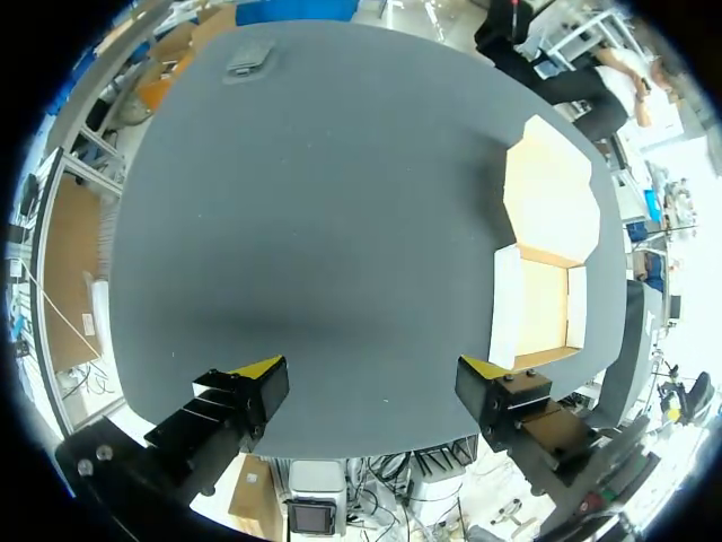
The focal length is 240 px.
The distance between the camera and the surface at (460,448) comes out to 100.0 centimetres.
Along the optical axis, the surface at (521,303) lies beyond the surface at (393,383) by 4.4 centimetres.
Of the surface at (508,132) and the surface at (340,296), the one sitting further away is the surface at (508,132).
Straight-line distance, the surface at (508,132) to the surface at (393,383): 42.7 centimetres.
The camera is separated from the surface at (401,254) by 24.8 centimetres.
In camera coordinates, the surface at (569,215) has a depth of 25.3 centimetres.
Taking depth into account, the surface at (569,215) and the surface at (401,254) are 27.1 centimetres apart.
